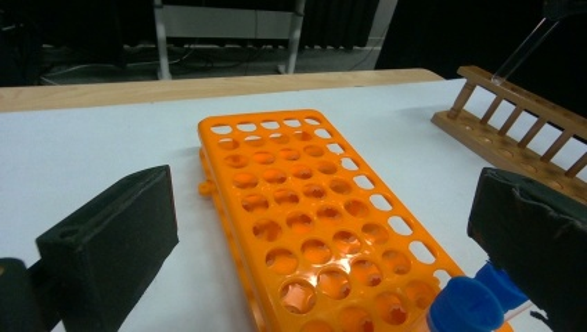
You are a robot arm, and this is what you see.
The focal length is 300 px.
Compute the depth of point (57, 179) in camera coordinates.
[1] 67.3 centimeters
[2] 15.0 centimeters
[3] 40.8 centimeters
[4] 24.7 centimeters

4

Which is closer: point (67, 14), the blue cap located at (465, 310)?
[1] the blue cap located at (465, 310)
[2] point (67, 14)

1

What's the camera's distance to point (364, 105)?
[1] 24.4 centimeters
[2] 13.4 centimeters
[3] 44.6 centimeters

3

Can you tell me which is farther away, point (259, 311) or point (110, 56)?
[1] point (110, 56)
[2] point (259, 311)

1

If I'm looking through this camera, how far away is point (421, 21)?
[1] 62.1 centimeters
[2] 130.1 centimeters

2

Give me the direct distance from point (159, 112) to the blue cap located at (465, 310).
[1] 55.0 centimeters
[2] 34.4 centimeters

2

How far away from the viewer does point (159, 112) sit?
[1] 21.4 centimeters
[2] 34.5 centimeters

2

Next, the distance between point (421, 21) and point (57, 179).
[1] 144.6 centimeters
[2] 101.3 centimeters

1

